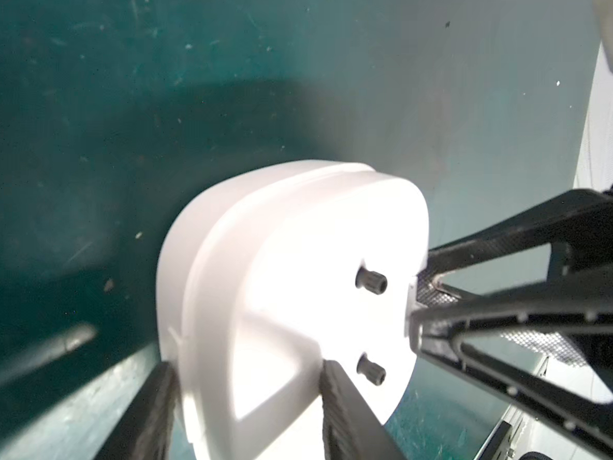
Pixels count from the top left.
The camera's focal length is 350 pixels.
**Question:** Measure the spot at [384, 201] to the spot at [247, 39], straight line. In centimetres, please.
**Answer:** Around 6.2 centimetres, point to point.

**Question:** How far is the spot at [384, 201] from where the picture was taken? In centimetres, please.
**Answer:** I'd estimate 10.9 centimetres.

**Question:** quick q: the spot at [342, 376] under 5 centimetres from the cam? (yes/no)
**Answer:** no

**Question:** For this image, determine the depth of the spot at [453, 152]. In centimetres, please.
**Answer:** Close to 22.6 centimetres.

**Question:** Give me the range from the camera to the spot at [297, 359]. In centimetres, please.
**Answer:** Close to 9.4 centimetres.

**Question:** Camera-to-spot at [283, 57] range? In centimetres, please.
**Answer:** About 11.2 centimetres from the camera.

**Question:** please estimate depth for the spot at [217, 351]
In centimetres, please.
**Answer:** Somewhere near 8.1 centimetres.

